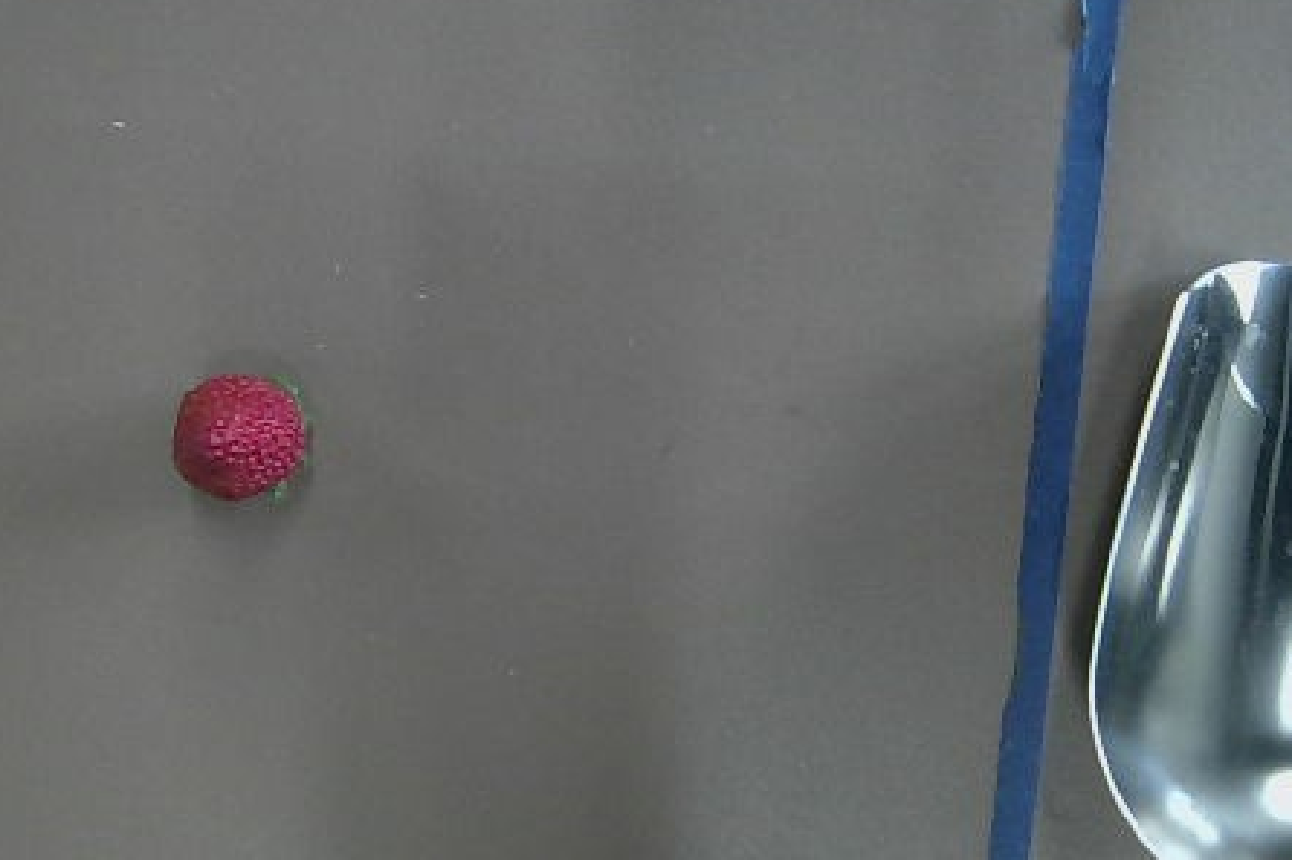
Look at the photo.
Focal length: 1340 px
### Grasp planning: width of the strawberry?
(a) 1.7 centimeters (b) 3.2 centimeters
(b) 3.2 centimeters

